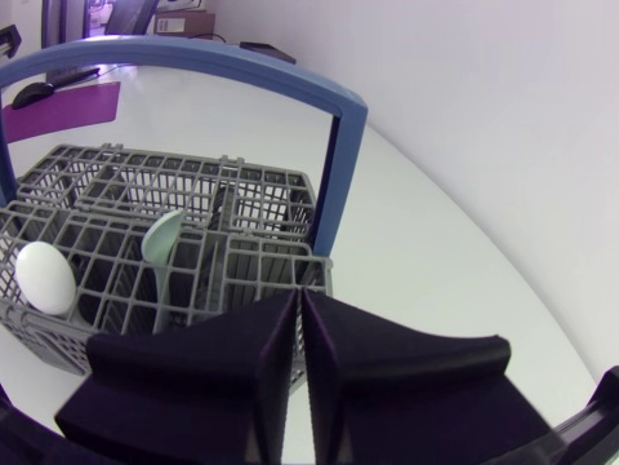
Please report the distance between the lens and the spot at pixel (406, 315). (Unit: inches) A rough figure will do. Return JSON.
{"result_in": 12}
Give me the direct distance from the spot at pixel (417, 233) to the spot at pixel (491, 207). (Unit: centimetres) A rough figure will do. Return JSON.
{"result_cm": 18}
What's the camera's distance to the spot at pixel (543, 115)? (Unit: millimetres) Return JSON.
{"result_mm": 327}
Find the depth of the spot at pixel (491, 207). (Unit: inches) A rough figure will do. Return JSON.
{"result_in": 18}
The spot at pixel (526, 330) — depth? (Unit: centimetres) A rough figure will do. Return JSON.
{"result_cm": 32}
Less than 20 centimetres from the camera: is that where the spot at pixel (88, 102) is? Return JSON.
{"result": false}
